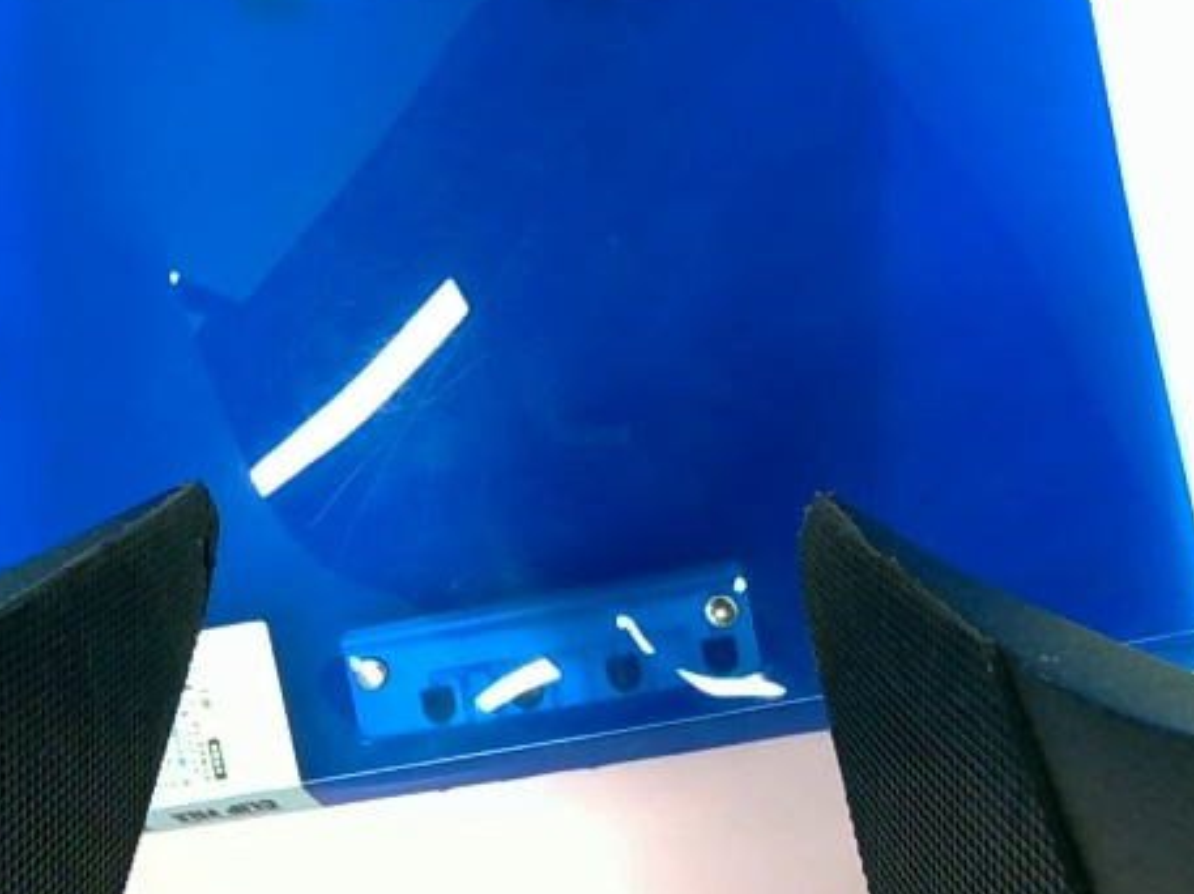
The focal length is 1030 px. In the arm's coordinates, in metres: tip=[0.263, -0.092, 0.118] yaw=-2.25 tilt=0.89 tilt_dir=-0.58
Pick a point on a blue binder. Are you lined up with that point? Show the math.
Blue binder: at (539, 168)
Spot straight below the gripper: (564, 460)
Offset right in the image ~ -0.007 m
Offset up in the image ~ 0.071 m
Image right, in the arm's axes = (cos(yaw), sin(yaw)) = (cos(-2.25), sin(-2.25)) = (-0.628, -0.778)
Image up, in the arm's axes = (-sin(yaw), cos(yaw)) = (0.778, -0.628)
Move = offset right * image right + offset up * image up = -0.007 * (-0.628, -0.778) + 0.071 * (0.778, -0.628) = (0.060, -0.039) m
Target = tip + move = (0.263, -0.092) + (0.060, -0.039) = (0.323, -0.131) m
Distance to move = sqrt(0.060**2 + (-0.039)**2) = 0.072 m
Lined up (within 0.02 m)? 0.072 >= 0.02, so no
